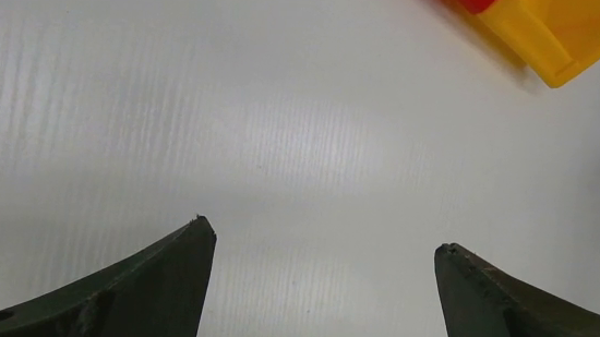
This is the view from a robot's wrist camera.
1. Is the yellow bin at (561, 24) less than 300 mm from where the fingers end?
nope
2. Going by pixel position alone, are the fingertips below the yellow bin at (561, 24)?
yep
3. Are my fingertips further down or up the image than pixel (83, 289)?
up
